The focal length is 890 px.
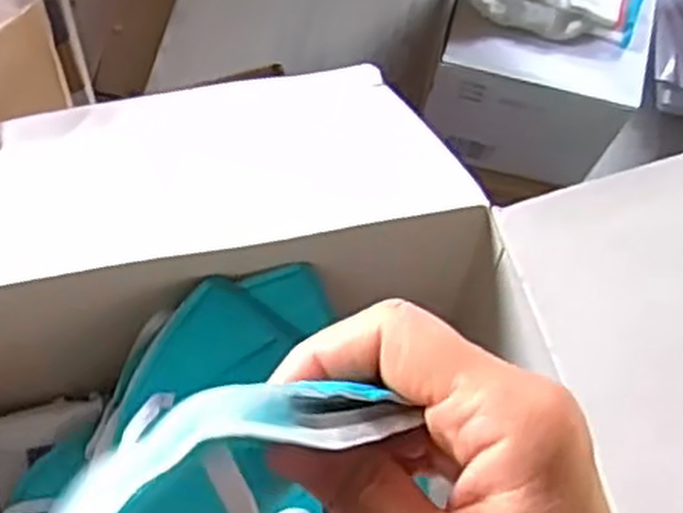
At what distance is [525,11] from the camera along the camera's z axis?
2.719ft

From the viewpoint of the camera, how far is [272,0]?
105.1cm

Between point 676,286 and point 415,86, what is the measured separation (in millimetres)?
672

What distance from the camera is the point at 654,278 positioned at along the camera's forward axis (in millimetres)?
368

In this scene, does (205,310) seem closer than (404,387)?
No

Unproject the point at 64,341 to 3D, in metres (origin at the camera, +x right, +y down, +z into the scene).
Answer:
(-0.134, 0.041, 0.421)

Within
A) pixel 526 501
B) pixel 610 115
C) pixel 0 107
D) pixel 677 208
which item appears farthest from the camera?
pixel 610 115

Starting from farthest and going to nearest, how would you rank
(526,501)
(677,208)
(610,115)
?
(610,115) → (677,208) → (526,501)

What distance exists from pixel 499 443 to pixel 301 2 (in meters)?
0.903

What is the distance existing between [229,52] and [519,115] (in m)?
0.362

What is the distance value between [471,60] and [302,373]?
2.101 ft

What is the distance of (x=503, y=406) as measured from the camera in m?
0.228

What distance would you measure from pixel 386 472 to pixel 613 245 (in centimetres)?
17.6

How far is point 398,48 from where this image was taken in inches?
40.43

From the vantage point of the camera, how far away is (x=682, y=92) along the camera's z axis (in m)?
0.979

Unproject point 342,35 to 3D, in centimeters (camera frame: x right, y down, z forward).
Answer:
(0.0, -25.7, 103.9)

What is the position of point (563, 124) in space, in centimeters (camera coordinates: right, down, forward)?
(20.6, -12.3, 84.5)

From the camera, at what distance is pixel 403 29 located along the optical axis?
1.042m

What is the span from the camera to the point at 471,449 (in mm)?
231

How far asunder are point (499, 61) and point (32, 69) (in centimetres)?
43.7

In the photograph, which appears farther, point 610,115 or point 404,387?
point 610,115

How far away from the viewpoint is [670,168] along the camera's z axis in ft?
1.258

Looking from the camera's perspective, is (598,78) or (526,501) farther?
(598,78)
